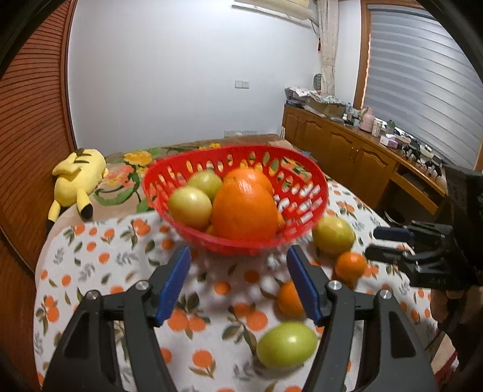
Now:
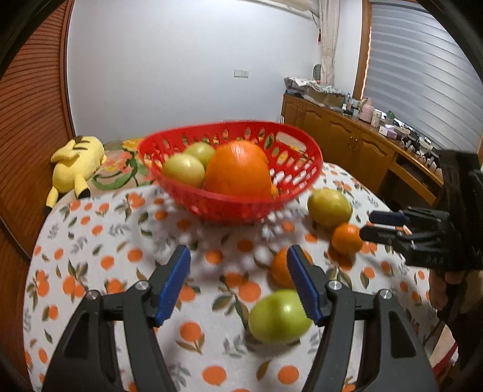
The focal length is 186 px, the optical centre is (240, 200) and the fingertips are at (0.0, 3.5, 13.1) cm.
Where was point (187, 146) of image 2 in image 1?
[191, 173]
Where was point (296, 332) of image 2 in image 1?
[300, 357]
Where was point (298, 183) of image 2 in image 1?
[303, 213]
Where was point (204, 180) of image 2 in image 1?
[211, 216]
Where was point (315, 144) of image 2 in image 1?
[320, 171]
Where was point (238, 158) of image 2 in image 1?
[245, 195]
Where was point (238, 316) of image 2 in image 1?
[247, 344]
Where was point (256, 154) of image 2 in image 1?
[262, 188]
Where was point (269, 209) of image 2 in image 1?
[276, 243]
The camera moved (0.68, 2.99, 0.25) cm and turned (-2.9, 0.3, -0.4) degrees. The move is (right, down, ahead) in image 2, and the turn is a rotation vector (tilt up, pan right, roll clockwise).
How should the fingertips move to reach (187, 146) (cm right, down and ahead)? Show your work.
In image 1: (191, 173)
Lens distortion: too large to triangulate
Depth ≈ 30.9 cm
Right of the camera ≈ -9.4 cm
Down from the camera ≈ -9.6 cm
Offset = (right, down, depth) - fingertips = (-9.4, -9.6, 30.9) - (0.0, 3.5, 13.1) = (-9.4, -13.1, 17.8) cm
Between the fingers? no
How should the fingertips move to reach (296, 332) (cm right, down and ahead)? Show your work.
In image 1: (300, 357)
Lens distortion: too large to triangulate
Depth ≈ 11.7 cm
Right of the camera ≈ 4.5 cm
Down from the camera ≈ 10.7 cm
Offset = (right, down, depth) - fingertips = (4.5, 10.7, 11.7) - (0.0, 3.5, 13.1) = (4.5, 7.2, -1.4) cm
Between the fingers? no
